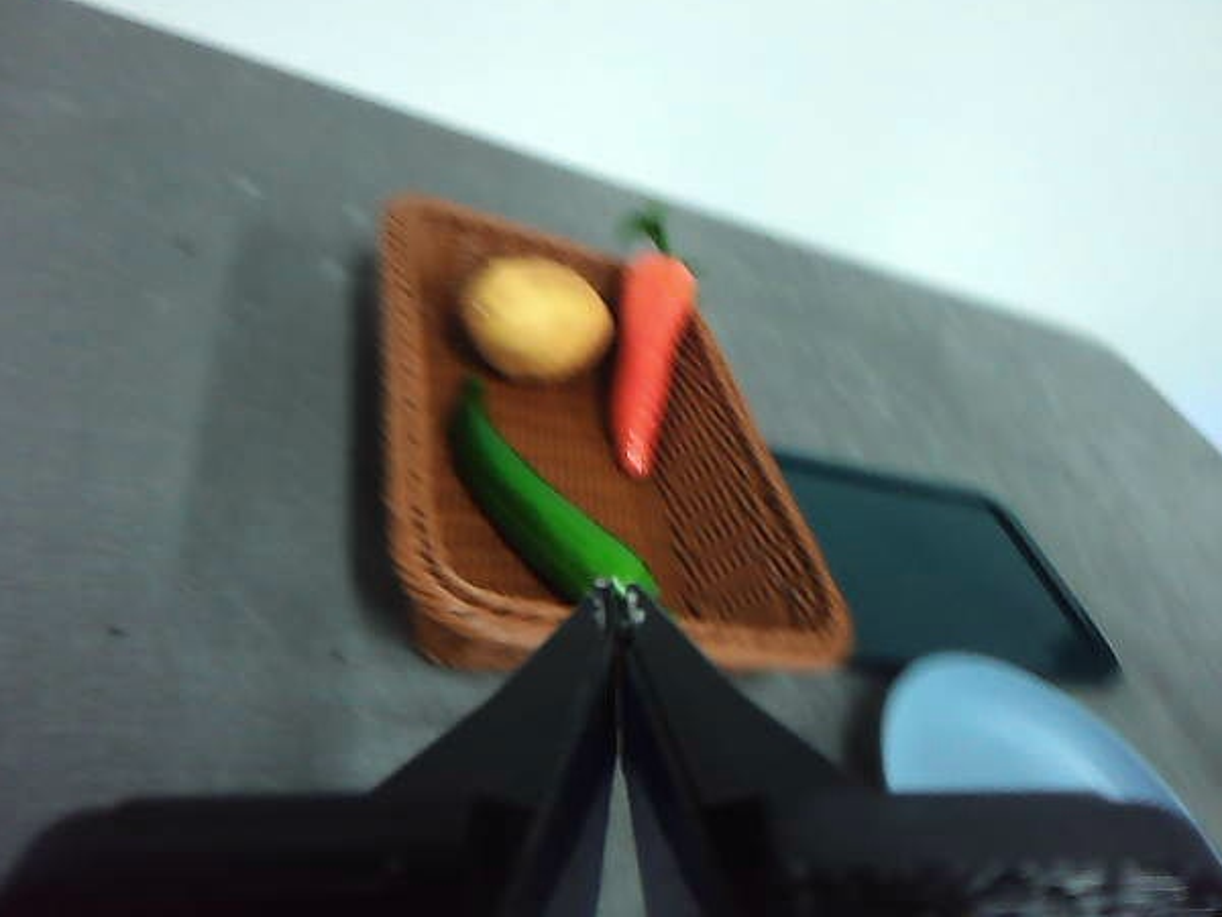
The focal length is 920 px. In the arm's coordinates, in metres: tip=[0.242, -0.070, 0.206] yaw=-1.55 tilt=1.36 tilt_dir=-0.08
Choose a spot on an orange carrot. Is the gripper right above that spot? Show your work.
Orange carrot: at (650, 355)
Going straight down, the gripper lands: below the image
Gap right in the image ≈ 0.081 m
Gap up in the image ≈ 0.345 m
Image right, in the arm's axes = (cos(yaw), sin(yaw)) = (cos(-1.55), sin(-1.55)) = (0.021, -1.000)
Image up, in the arm's axes = (-sin(yaw), cos(yaw)) = (1.000, 0.021)
Move = gap right × image right + gap up × image up = 0.081 × (0.021, -1.000) + 0.345 × (1.000, 0.021) = (0.347, -0.074) m
Goal = tip + move = (0.242, -0.070) + (0.347, -0.074) = (0.589, -0.144) m
Distance to move = √(0.347² + (-0.074)²) = 0.355 m
Lined up (within 0.02 m)? 0.355 ≥ 0.02, so no
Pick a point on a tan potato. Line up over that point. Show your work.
Tan potato: at (532, 320)
Going straight down, the gripper lands: below the image
Gap right in the image ≈ 0.012 m
Gap up in the image ≈ 0.318 m
Image right, in the arm's axes = (cos(yaw), sin(yaw)) = (cos(-1.55), sin(-1.55)) = (0.021, -1.000)
Image up, in the arm's axes = (-sin(yaw), cos(yaw)) = (1.000, 0.021)
Move = gap right × image right + gap up × image up = 0.012 × (0.021, -1.000) + 0.318 × (1.000, 0.021) = (0.318, -0.005) m
Goal = tip + move = (0.242, -0.070) + (0.318, -0.005) = (0.560, -0.075) m
Distance to move = √(0.318² + (-0.005)²) = 0.318 m
Lined up before moving (within 0.02 m)? 0.318 ≥ 0.02, so no
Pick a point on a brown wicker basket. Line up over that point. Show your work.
Brown wicker basket: at (414, 587)
Going straight down, the gripper lands: below the image
Gap right in the image ≈ -0.011 m
Gap up in the image ≈ 0.125 m
Image right, in the arm's axes = (cos(yaw), sin(yaw)) = (cos(-1.55), sin(-1.55)) = (0.021, -1.000)
Image up, in the arm's axes = (-sin(yaw), cos(yaw)) = (1.000, 0.021)
Move = gap right × image right + gap up × image up = -0.011 × (0.021, -1.000) + 0.125 × (1.000, 0.021) = (0.125, 0.014) m
Goal = tip + move = (0.242, -0.070) + (0.125, 0.014) = (0.367, -0.056) m
Distance to move = √(0.125² + 0.014²) = 0.126 m
Lined up before moving (within 0.02 m)? 0.126 ≥ 0.02, so no
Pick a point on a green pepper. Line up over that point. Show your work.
Green pepper: at (536, 508)
Going straight down, the gripper lands: below the image
Gap right in the image ≈ 0.032 m
Gap up in the image ≈ 0.210 m
Image right, in the arm's axes = (cos(yaw), sin(yaw)) = (cos(-1.55), sin(-1.55)) = (0.021, -1.000)
Image up, in the arm's axes = (-sin(yaw), cos(yaw)) = (1.000, 0.021)
Move = gap right × image right + gap up × image up = 0.032 × (0.021, -1.000) + 0.210 × (1.000, 0.021) = (0.211, -0.028) m
Goal = tip + move = (0.242, -0.070) + (0.211, -0.028) = (0.453, -0.098) m
Distance to move = √(0.211² + (-0.028)²) = 0.213 m
Lined up before moving (within 0.02 m)? 0.213 ≥ 0.02, so no
